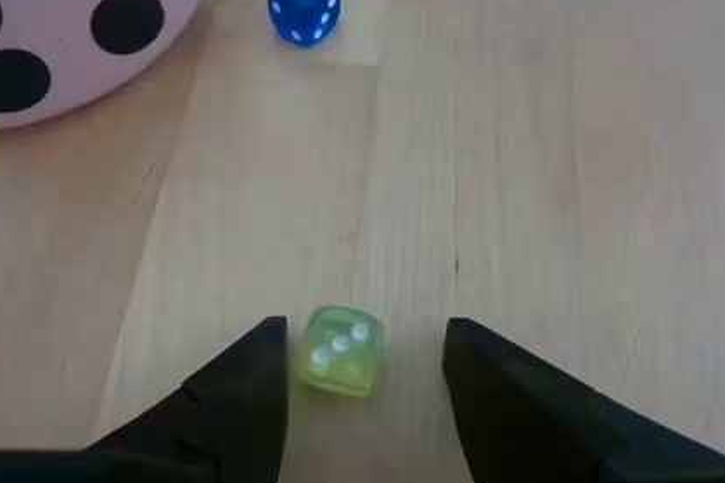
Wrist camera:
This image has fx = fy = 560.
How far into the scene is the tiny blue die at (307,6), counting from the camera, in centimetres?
approx. 13.8 cm
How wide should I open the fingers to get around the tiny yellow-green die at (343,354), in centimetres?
approx. 1.5 cm
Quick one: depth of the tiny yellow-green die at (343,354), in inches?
approx. 4.0 in
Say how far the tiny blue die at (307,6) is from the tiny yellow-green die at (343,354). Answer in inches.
approx. 3.4 in
